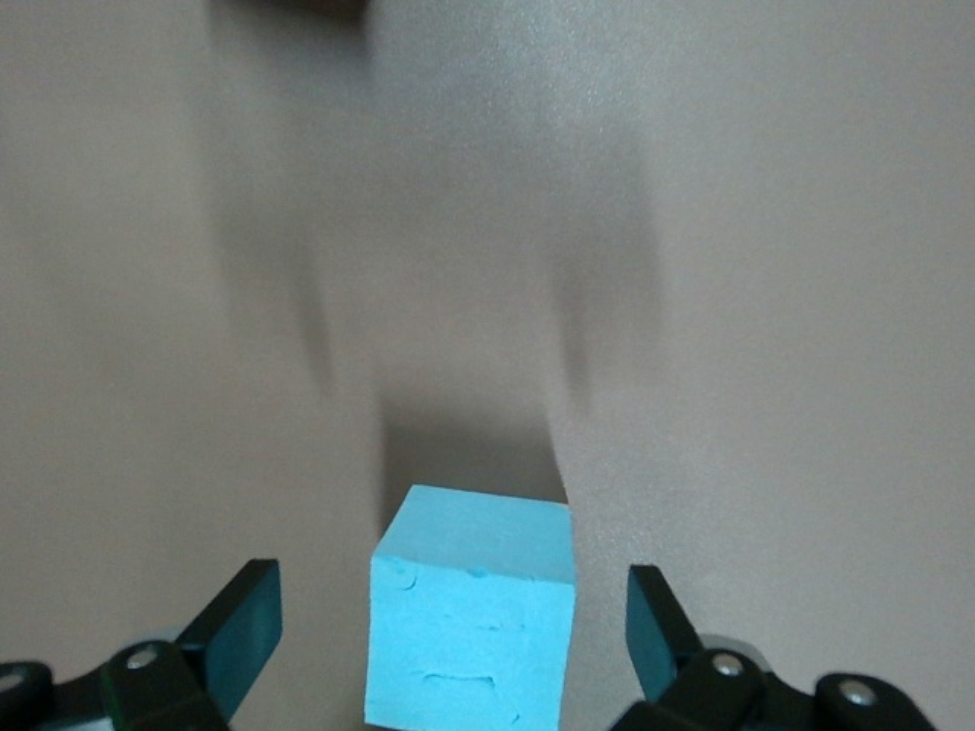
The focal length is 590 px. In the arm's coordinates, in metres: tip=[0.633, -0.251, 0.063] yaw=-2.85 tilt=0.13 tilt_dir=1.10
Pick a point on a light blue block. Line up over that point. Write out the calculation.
Light blue block: at (473, 579)
Spot straight below the gripper: (460, 576)
Error right in the picture ≈ 0.003 m
Error up in the picture ≈ -0.001 m
Picture right, in the arm's axes = (cos(yaw), sin(yaw)) = (cos(-2.85), sin(-2.85)) = (-0.958, -0.287)
Picture up, in the arm's axes = (-sin(yaw), cos(yaw)) = (0.287, -0.958)
Move = error right * picture right + error up * picture up = 0.003 * (-0.958, -0.287) + (-0.001) * (0.287, -0.958) = (-0.003, 0.000) m
Target = tip + move = (0.633, -0.251) + (-0.003, 0.000) = (0.630, -0.251) m
Length of the move = sqrt((-0.003)^2 + 0.000^2) = 0.003 m
Lined up before moving (within 0.02 m)? 0.003 < 0.02, so yes
